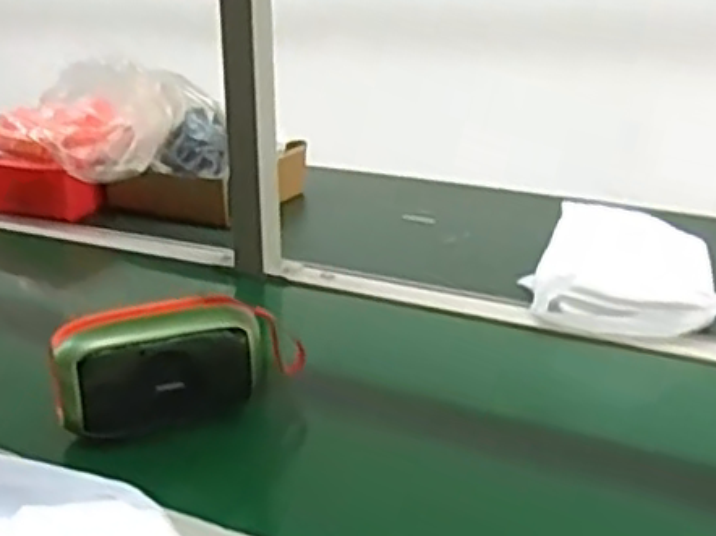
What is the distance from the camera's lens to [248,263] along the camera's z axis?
3.600 ft

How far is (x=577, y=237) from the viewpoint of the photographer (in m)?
1.14

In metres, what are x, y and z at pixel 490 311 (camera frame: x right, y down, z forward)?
(0.139, 0.046, 1.029)

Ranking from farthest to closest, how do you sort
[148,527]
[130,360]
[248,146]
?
1. [248,146]
2. [130,360]
3. [148,527]

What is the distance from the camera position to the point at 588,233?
1.15 metres

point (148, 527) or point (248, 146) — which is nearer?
point (148, 527)

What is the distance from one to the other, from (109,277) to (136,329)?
1.653ft

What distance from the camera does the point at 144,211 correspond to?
4.526ft

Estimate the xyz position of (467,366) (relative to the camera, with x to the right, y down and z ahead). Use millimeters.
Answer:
(118, 107, 1047)

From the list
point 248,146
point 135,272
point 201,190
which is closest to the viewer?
point 248,146

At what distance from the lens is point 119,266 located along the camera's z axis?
1.24 m

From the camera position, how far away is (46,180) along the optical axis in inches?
50.65

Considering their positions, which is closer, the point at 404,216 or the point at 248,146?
the point at 248,146

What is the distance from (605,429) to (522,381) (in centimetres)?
9.6

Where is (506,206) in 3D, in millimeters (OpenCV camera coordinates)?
(186, -77, 1226)

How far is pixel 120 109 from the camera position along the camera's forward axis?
4.350 feet

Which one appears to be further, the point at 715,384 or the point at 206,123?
the point at 206,123

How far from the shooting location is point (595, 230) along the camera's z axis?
3.817ft

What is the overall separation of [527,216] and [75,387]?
67.2cm

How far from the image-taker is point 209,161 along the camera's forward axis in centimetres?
129.4

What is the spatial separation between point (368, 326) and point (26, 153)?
0.55 meters

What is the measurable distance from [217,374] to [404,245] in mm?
593
